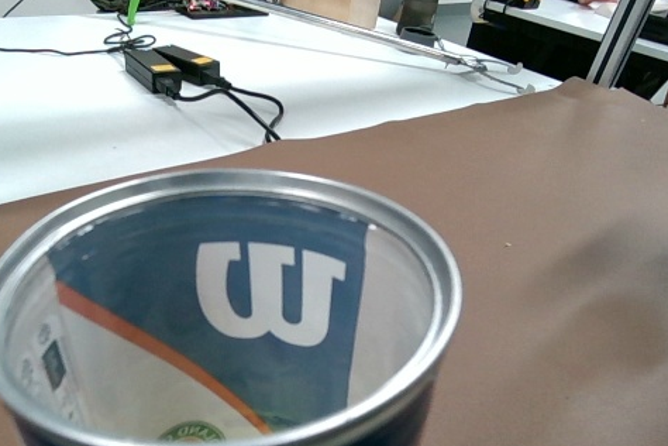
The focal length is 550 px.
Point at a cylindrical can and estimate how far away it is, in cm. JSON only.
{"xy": [207, 346], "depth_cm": 14.8}
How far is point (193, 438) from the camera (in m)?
0.158
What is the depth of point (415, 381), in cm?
8.3
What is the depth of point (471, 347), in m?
0.390
